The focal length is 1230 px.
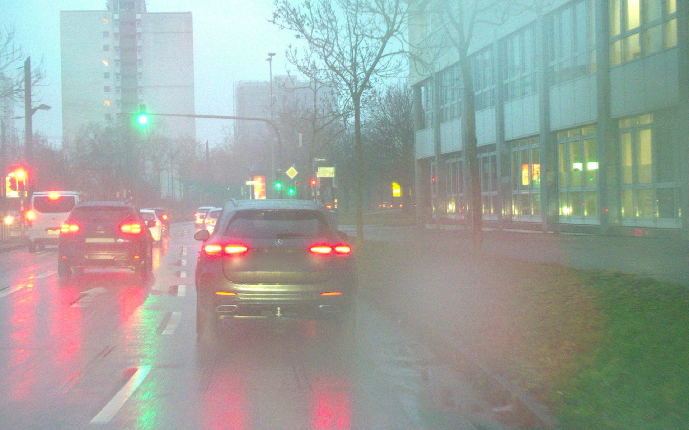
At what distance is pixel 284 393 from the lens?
13.3 m

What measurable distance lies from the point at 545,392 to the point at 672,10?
2039cm

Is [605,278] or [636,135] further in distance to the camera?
[636,135]

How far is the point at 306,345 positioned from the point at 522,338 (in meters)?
2.44

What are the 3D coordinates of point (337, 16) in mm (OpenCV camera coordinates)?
(-118, -4946, 31529)

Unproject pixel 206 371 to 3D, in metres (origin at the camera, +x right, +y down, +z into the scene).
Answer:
(-1.45, 1.71, 13.10)

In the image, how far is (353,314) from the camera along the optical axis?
13.4 m

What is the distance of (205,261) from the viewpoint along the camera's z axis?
42.9 ft

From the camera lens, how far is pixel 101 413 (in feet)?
30.4

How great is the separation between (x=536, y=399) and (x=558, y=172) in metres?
28.6

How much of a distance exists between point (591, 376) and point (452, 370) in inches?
160

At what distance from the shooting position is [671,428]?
7.28 metres

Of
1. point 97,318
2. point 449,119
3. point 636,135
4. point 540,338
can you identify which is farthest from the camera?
point 449,119

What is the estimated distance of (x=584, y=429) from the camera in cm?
761

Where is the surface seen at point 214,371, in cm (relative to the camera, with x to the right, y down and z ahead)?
(-136, 171, 1308)

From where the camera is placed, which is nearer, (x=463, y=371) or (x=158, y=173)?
(x=463, y=371)

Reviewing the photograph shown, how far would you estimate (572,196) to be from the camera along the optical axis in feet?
122

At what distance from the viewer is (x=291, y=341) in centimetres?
1330

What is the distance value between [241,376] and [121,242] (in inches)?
489

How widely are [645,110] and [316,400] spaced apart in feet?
62.5

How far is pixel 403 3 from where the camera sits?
31.3 meters

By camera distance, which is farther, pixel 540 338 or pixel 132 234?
pixel 132 234

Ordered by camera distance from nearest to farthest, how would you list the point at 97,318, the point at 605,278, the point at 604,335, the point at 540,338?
the point at 604,335, the point at 540,338, the point at 605,278, the point at 97,318
